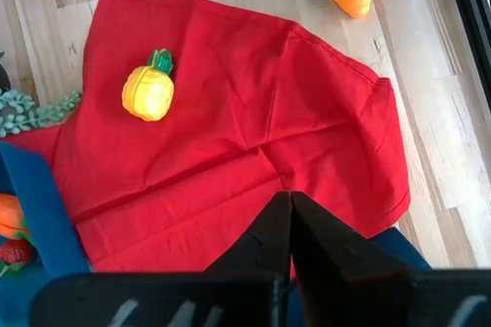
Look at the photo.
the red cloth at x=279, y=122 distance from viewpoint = 350 millimetres.
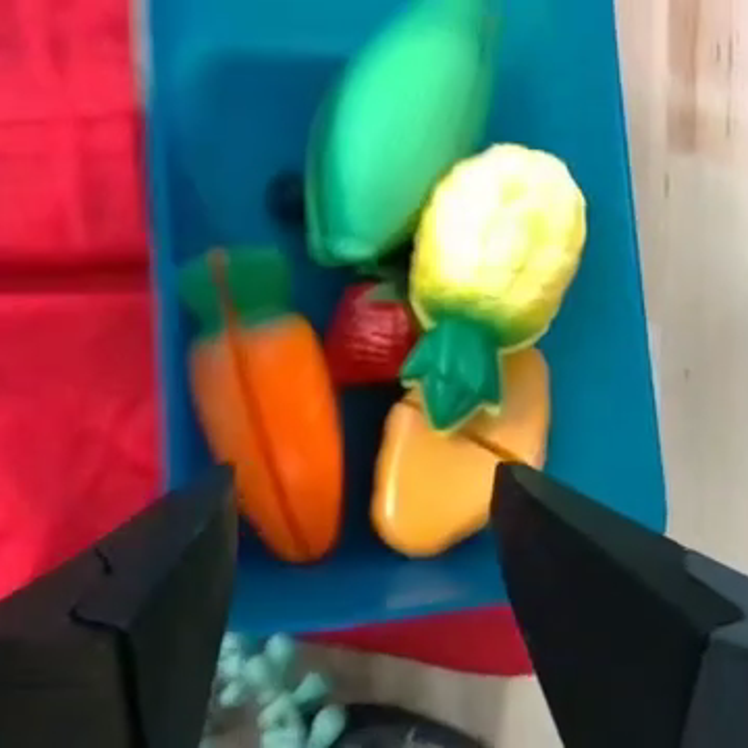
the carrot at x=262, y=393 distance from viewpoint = 182 millimetres.
